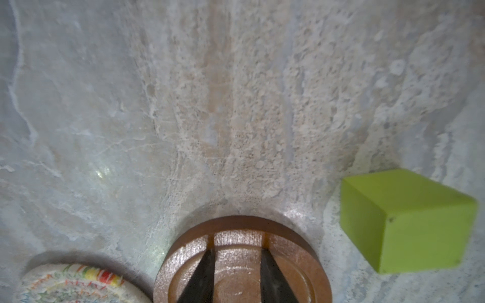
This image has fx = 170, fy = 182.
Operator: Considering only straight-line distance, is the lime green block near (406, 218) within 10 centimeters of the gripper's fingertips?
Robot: Yes
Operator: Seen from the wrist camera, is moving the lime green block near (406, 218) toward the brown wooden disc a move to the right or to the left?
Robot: Left
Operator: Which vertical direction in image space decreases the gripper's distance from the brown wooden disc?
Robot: Up
